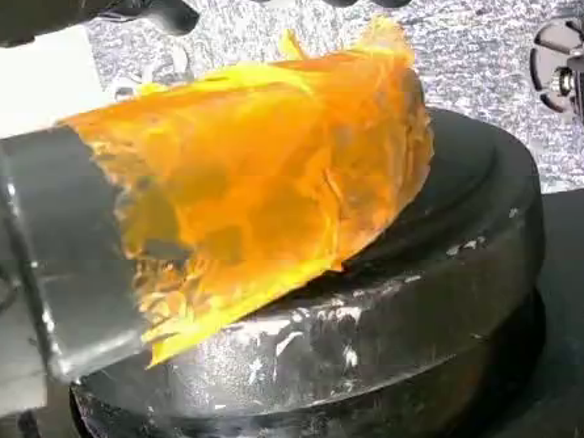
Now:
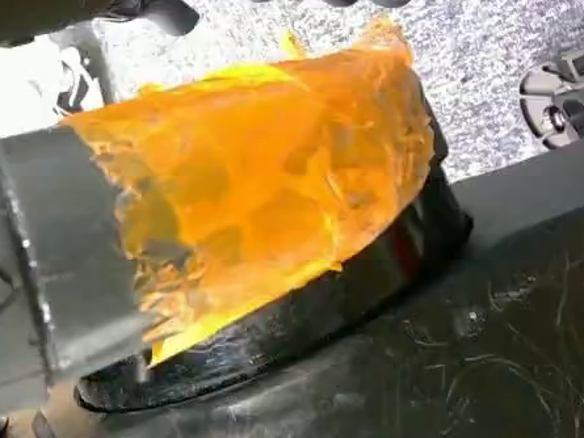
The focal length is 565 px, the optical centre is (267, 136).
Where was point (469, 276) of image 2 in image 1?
[554, 417]
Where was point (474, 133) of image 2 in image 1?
[473, 68]
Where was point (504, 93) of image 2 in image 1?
[517, 37]
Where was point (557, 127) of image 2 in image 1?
[562, 90]
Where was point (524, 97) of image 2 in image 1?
[536, 47]
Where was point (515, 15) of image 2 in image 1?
out of view
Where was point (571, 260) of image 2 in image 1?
out of view
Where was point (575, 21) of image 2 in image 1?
out of view
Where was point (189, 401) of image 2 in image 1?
out of view
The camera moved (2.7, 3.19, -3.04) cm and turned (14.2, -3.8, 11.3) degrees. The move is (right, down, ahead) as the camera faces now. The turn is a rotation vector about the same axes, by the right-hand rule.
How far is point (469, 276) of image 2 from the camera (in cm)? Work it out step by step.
Match in image 1: (554, 417)
Lens distortion: small
Corrected for the turn = (554, 417) rotated by (-14.2, 3.8, -11.3) degrees = (733, 553)
Disparity in y = 553 - 276 = 277 px
Pixels from centre = 553 - 136 = 417 px
Depth = (focal length * move down - pixels from centre * move ahead) / disparity = (565 * 3.19 - 417 * (-3.04)) / 277 = (1802.35 - (-1267.68)) / 277 = 3070.03 / 277 = 11.1 cm
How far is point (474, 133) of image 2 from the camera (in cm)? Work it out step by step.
Match in image 1: (473, 68)
Lens distortion: small
Corrected for the turn = (473, 68) rotated by (-14.2, 3.8, -11.3) degrees = (511, 164)
Disparity in x = 511 - 474 = 37 px
Pixels from centre = 511 - 267 = 244 px
Depth = (focal length * move right - pixels from centre * move ahead) / disparity = (565 * 2.7 - 244 * (-3.04)) / 37 = (1525.5 - (-741.76)) / 37 = 2267.26 / 37 = 61.3 cm
